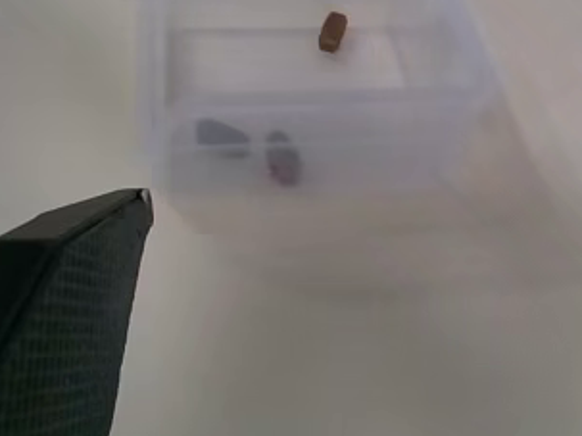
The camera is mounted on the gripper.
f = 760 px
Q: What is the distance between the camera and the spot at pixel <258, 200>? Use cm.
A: 23.3 centimeters
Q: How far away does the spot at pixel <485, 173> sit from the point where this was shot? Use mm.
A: 247 millimeters
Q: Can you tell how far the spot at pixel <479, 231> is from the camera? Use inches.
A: 9.1 inches
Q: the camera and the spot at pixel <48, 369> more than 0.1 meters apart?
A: No
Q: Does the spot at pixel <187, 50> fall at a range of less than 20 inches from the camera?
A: Yes
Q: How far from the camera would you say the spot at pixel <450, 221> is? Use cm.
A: 23.3 centimeters
